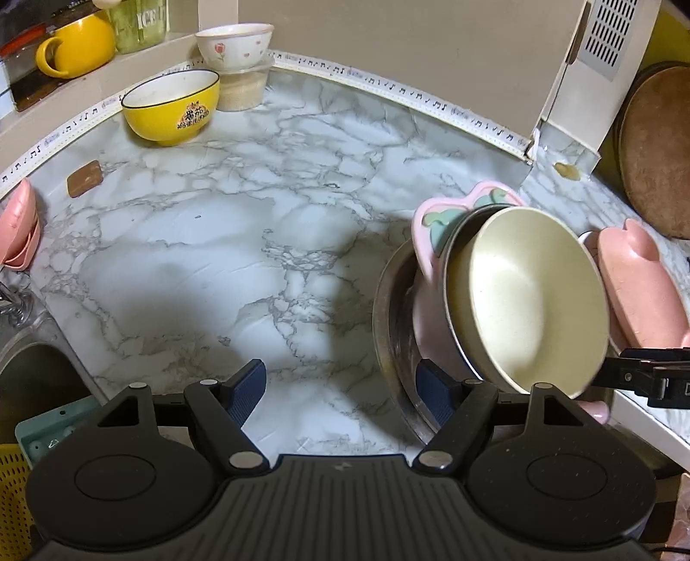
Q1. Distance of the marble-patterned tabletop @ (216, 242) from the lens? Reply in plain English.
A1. Maybe 25.7 cm.

